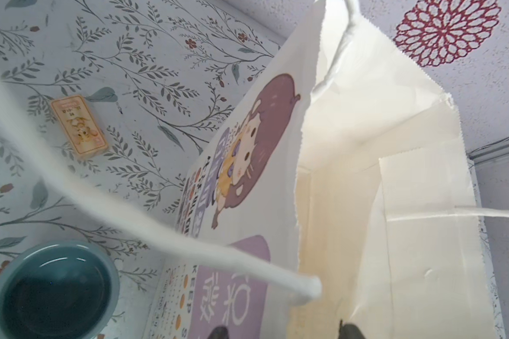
[request] To drag a selection box from the center of the blue cup to the center of the small tan card at (86,138) in top-origin pixel coordinates, would the y displacement be positive or negative? Answer in JSON.
[reply] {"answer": "negative"}
[request] To drop the blue cup out of the shot soonest, which way should the camera pan, left or right? Answer in JSON.
[reply] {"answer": "right"}
